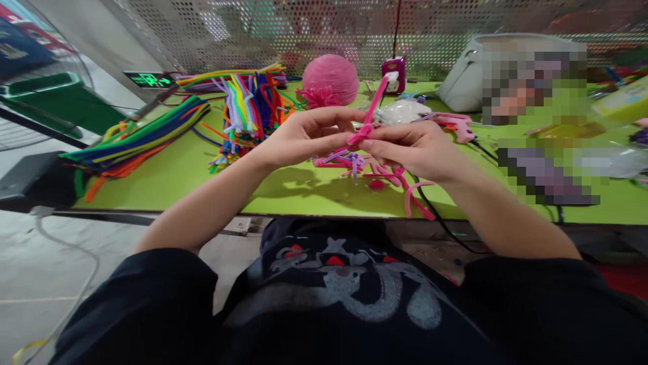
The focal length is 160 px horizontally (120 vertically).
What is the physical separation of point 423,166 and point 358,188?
0.427 ft

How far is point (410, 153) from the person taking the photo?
15.8cm

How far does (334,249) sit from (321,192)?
0.142 meters

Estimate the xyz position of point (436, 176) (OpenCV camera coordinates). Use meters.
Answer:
(0.111, -0.010, 0.161)

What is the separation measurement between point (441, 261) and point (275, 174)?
1.208 metres

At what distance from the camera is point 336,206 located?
10.12 inches

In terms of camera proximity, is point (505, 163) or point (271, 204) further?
point (505, 163)

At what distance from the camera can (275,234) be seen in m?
0.404

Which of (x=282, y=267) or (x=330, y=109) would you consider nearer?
(x=330, y=109)

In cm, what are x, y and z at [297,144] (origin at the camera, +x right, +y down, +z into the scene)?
(-3.2, -5.4, 16.8)

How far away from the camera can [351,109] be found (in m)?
0.168

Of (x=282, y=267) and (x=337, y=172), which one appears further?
(x=337, y=172)

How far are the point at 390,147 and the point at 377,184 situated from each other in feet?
0.431

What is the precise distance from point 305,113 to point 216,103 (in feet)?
1.504

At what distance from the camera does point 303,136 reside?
178 millimetres

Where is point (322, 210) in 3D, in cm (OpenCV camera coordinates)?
(-0.7, 5.7, 25.4)

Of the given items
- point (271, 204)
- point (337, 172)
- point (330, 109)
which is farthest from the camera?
point (337, 172)

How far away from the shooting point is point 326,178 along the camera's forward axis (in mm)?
292

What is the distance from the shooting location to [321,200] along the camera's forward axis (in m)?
0.263

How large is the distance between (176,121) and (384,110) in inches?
19.25

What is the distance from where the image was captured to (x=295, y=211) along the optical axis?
0.253 metres

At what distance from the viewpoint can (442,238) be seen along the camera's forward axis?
1043 millimetres

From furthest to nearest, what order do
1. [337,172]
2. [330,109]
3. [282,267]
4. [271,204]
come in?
[337,172] → [271,204] → [282,267] → [330,109]
